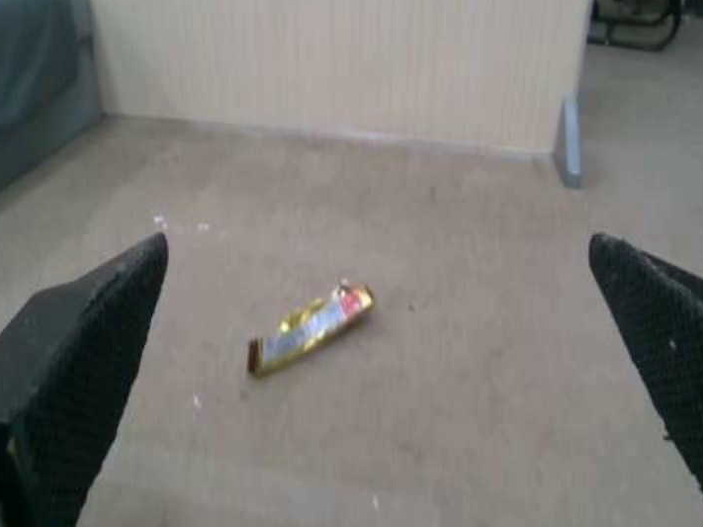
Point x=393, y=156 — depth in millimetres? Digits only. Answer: 1179
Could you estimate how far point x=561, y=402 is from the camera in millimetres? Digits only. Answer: 612
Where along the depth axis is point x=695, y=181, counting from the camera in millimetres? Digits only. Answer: 1089
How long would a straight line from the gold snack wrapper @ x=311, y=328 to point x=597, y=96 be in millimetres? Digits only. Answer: 1268
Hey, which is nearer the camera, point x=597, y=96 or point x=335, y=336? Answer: point x=335, y=336
